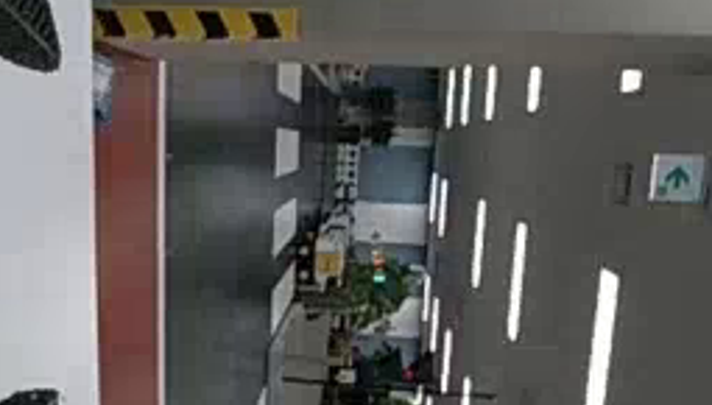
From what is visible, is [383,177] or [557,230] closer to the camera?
[557,230]

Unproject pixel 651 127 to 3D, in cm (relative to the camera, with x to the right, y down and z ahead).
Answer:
(175.5, -44.7, 379.5)

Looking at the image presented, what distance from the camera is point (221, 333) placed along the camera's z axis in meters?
4.583

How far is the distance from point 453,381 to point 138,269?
7385mm

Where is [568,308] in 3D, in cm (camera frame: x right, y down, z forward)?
(172.2, 87.5, 508.7)

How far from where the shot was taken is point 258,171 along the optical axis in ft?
19.034

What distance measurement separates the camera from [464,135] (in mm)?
10736

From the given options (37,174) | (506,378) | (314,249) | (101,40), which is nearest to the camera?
(37,174)

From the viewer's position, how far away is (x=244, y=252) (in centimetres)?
535.4

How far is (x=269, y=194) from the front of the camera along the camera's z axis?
645.0 cm

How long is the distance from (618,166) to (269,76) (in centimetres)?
341.4

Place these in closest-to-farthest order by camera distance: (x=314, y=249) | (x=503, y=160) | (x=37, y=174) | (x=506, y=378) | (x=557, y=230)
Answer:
(x=37, y=174), (x=557, y=230), (x=506, y=378), (x=503, y=160), (x=314, y=249)

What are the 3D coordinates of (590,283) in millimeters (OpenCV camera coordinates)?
(1724, 606, 4626)

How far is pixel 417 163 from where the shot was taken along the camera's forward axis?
14.176 meters

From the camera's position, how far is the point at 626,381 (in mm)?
3896

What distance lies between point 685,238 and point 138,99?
2880 millimetres

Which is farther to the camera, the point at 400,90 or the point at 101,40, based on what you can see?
the point at 400,90

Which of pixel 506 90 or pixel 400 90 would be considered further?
pixel 400 90

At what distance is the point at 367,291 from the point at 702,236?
704.5 cm

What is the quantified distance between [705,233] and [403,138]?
11170mm

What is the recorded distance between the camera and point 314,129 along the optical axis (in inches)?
392.53

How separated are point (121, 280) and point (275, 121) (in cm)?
421.9

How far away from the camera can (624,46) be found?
7.524 feet
